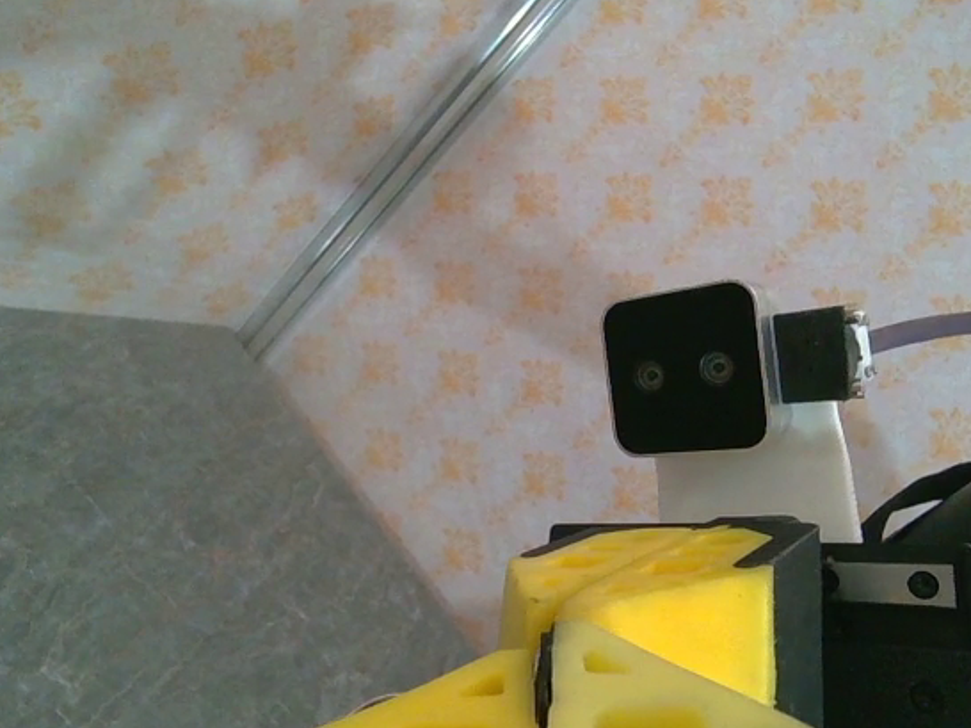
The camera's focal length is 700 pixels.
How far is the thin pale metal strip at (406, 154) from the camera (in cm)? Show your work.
Actual span ≈ 4.3 cm
Endpoints: (393, 143), (425, 171)
Span in the image = √((425 - 393)² + (171 - 143)²) = 43 px
Depth = focal length × actual span / span in the image = 700 × 4.3 / 43 = 70.0 cm
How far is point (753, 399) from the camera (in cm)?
17.2
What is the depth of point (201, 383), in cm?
66.9
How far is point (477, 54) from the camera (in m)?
0.69
